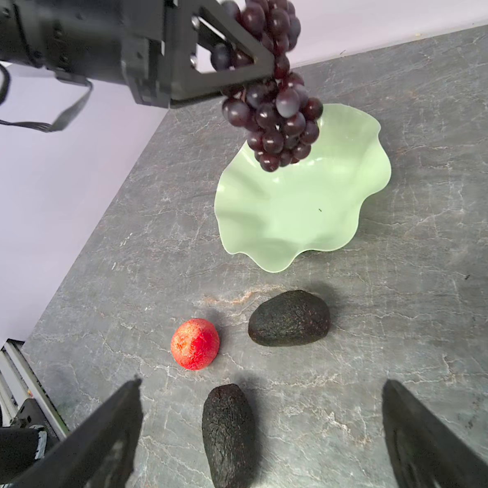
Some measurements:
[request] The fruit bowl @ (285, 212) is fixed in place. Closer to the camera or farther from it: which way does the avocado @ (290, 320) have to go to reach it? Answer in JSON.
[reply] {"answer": "farther"}
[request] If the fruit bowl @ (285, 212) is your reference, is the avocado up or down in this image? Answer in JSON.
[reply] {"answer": "down"}
